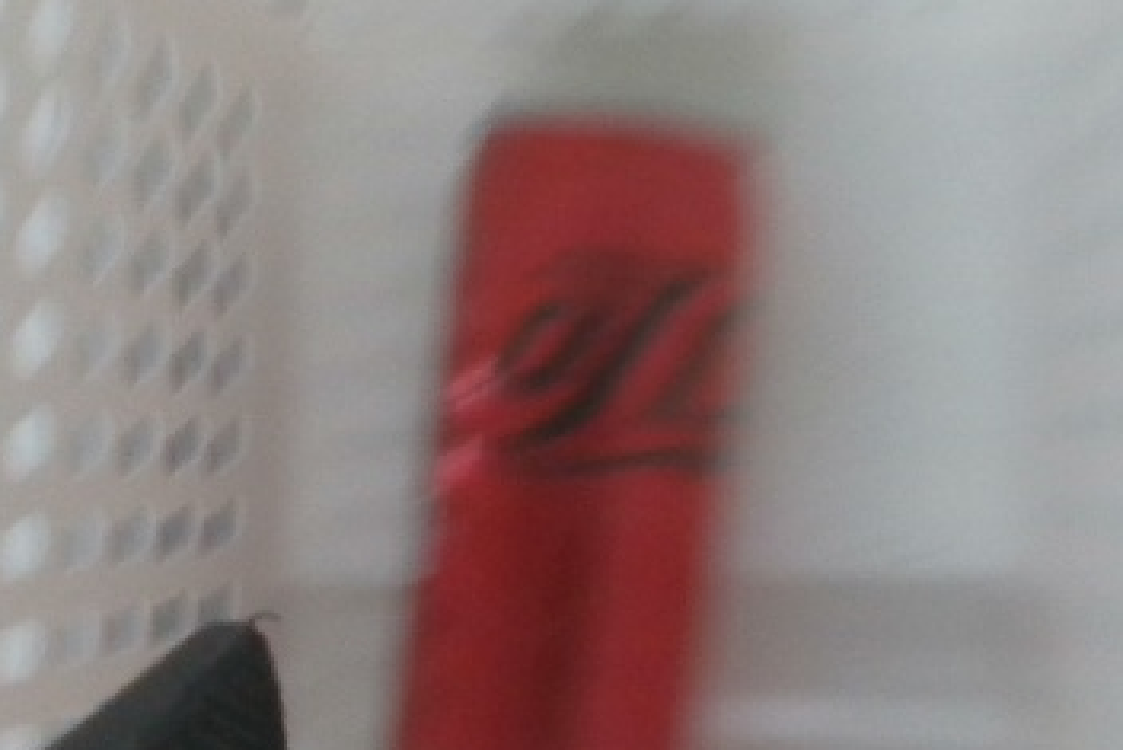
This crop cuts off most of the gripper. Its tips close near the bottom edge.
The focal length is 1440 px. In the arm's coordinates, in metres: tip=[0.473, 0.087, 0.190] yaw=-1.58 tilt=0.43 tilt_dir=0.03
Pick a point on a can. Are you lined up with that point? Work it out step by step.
Can: pixel (582, 505)
Going straight down, the gripper lands at: (723, 588)
Error right in the picture ≈ -0.022 m
Error up in the picture ≈ 0.014 m
Picture right, in the arm's axes = (cos(yaw), sin(yaw)) = (cos(-1.58), sin(-1.58)) = (-0.009, -1.000)
Picture up, in the arm's axes = (-sin(yaw), cos(yaw)) = (1.000, -0.009)
Move = error right * picture right + error up * picture up = -0.022 * (-0.009, -1.000) + 0.014 * (1.000, -0.009) = (0.014, 0.022) m
New position = tip + move = (0.473, 0.087) + (0.014, 0.022) = (0.487, 0.109) m
Distance to move = sqrt(0.014^2 + 0.022^2) = 0.026 m
Lined up (within 0.02 m)? 0.026 >= 0.02, so no
